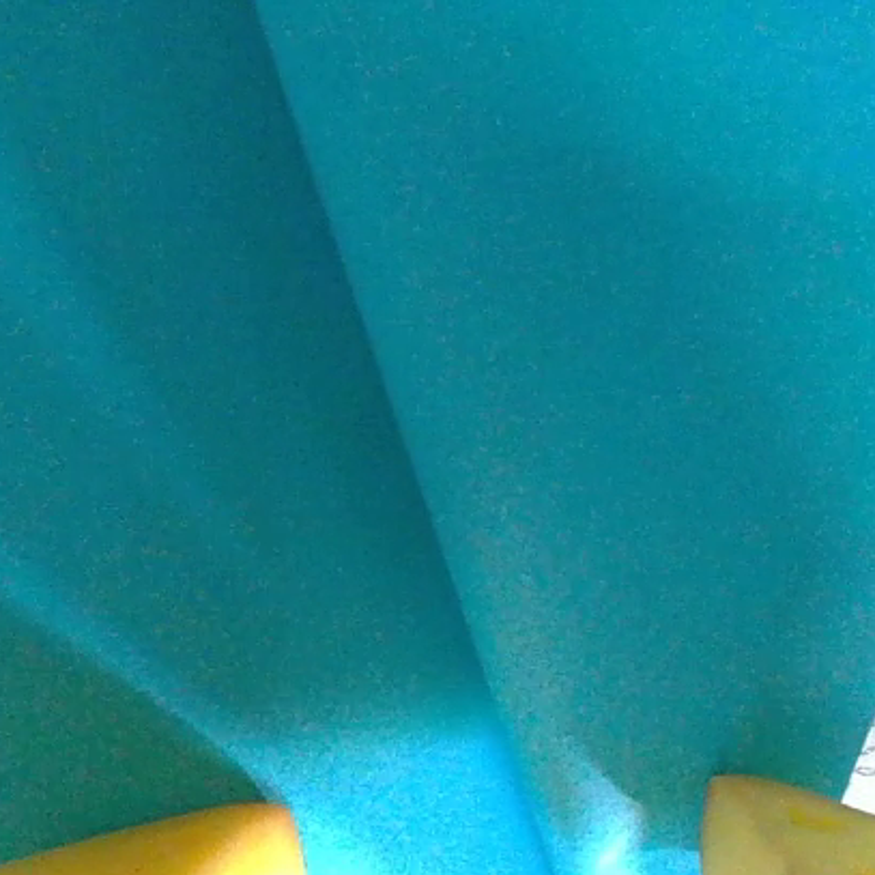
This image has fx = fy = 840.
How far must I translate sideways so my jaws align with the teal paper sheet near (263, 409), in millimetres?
My estimate is 20mm left.
